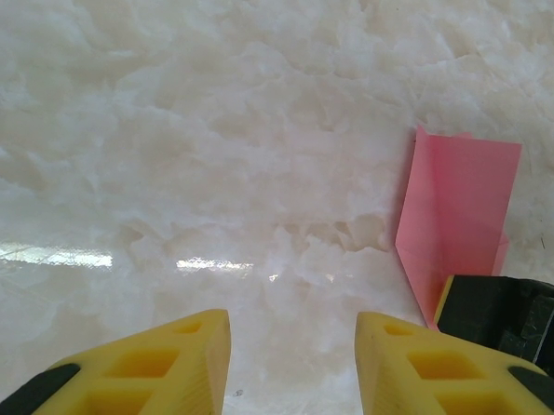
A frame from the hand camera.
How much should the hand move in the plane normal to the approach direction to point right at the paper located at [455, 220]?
12.4 centimetres to the right, 6.8 centimetres down

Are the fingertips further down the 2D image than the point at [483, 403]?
no

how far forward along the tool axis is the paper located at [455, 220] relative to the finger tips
approximately 17.4 centimetres

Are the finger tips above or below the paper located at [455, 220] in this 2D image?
below

